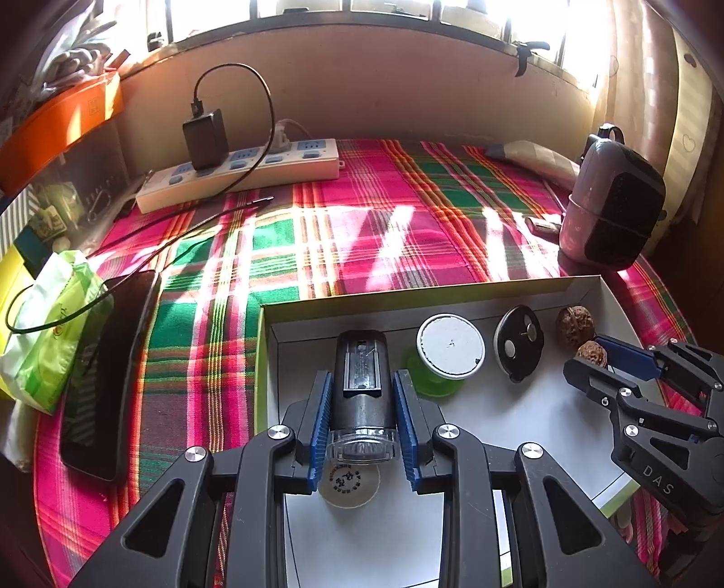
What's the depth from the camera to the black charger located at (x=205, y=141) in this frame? The distance between the lens and the black charger located at (x=205, y=141) is 23.0 cm.
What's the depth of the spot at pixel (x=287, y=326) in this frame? The distance between the lens and the spot at pixel (x=287, y=326) is 14.3 cm.
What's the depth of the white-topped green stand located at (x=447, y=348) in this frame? The distance between the lens and the white-topped green stand located at (x=447, y=348) is 12.1 cm.
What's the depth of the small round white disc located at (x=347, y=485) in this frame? The distance between the lens and the small round white disc located at (x=347, y=485) is 9.5 cm.
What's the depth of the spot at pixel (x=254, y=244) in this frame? The distance between the lens and the spot at pixel (x=254, y=244) is 20.9 cm.
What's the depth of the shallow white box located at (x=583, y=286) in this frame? The distance between the lens and the shallow white box located at (x=583, y=286) is 16.3 cm.
